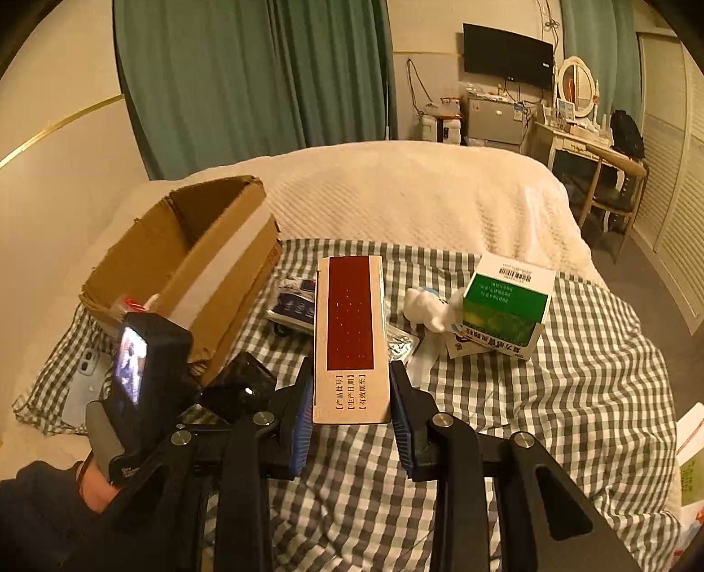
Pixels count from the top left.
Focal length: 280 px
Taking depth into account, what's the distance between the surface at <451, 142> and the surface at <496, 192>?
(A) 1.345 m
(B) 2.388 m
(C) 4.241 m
A

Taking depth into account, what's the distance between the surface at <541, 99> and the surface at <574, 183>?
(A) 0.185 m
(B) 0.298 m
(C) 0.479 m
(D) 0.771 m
D

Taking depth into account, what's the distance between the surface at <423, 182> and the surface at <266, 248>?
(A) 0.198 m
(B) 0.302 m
B

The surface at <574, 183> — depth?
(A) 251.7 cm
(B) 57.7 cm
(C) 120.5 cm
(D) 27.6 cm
C

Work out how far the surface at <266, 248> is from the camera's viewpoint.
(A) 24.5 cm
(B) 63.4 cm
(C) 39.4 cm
C

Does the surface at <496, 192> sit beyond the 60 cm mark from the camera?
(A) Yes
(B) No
B

